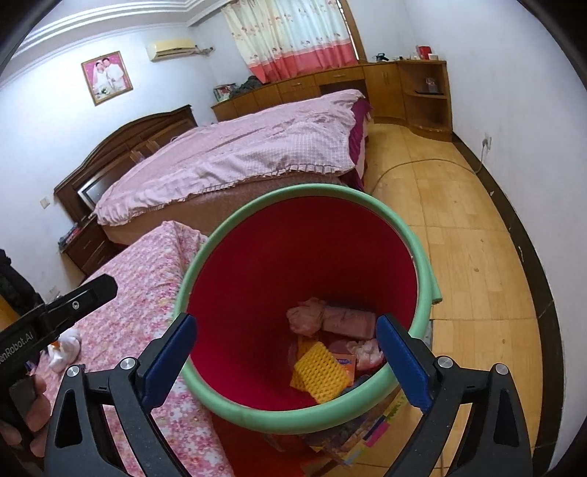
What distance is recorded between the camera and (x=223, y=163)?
806 millimetres

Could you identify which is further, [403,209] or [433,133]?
[433,133]

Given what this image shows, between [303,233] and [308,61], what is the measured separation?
10.631 ft

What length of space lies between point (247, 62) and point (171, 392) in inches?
141.39

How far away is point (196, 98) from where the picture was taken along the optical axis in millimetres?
2583

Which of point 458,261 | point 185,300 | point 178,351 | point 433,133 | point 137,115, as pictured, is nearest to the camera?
point 178,351

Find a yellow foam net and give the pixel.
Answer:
[319,374]

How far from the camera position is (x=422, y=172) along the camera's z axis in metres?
1.31

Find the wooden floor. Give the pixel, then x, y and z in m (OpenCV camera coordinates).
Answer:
(470, 235), at (0.865, -0.076, 0.823)

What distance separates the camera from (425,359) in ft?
0.22

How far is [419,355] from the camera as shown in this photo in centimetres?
7.0

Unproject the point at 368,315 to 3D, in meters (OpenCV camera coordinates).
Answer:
(0.131, 0.105, 0.348)

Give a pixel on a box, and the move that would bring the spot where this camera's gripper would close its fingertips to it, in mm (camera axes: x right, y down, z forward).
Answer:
(349, 323), offset (100, 84, 229)

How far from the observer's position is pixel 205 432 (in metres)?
0.12

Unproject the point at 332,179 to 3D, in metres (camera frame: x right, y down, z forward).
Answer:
(0.130, -0.214, 0.641)

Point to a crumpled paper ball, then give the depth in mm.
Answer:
[306,319], 364 mm

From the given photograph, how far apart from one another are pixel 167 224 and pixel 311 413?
43.0 centimetres

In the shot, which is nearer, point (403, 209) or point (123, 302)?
point (123, 302)

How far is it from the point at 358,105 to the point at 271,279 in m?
1.72

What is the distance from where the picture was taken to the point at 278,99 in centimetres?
253.9

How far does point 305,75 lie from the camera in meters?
2.21
